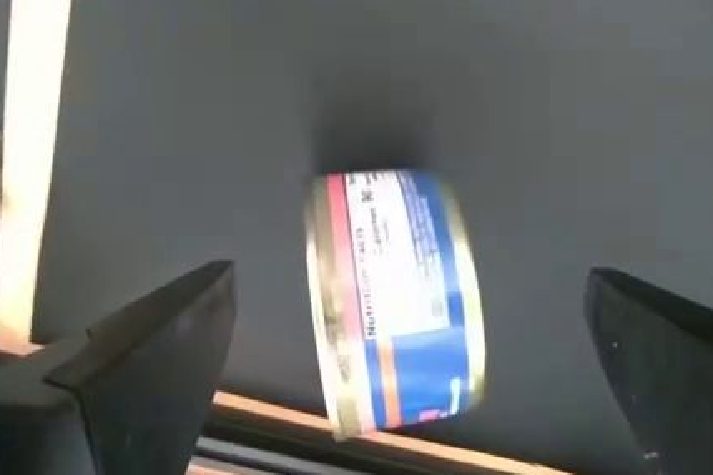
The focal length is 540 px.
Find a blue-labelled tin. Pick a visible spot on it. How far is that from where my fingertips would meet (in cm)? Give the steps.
Where the fingertips would meet: at (418, 284), depth ≈ 10.9 cm
Blue-labelled tin: at (394, 304), depth ≈ 13.9 cm
Ahead = object depth - fingertip depth = 13.9 - 10.9 = 3.0 cm
Right of the fingertips ≈ -0.3 cm
Down from the fingertips ≈ 1.0 cm
Total distance = √(ahead² + right² + down²) = √(3.0² + (-0.3)² + 1.0²) = 3.2 cm
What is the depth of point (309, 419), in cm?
26.8
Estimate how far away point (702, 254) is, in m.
0.230
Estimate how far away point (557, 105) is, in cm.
20.3
